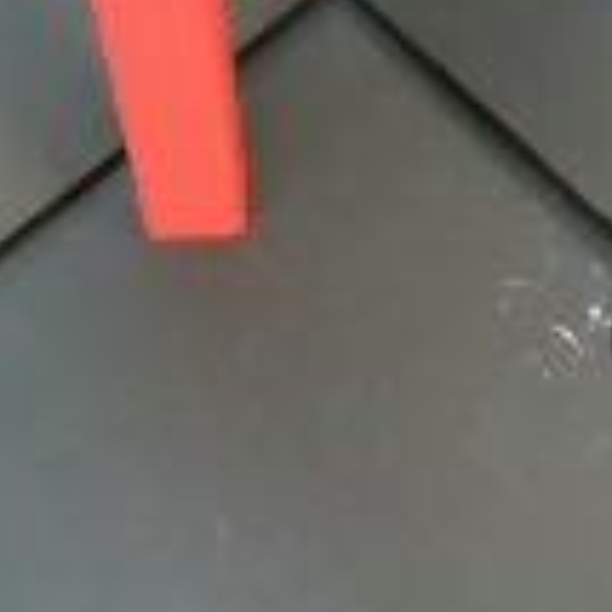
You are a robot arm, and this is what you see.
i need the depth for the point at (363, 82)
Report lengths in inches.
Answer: 16.0 in
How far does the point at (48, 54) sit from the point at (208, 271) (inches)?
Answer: 3.7 in
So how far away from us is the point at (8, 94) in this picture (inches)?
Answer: 14.3 in
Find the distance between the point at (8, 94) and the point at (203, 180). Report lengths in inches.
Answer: 3.3 in
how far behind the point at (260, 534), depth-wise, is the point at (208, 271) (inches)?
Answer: 2.1 in
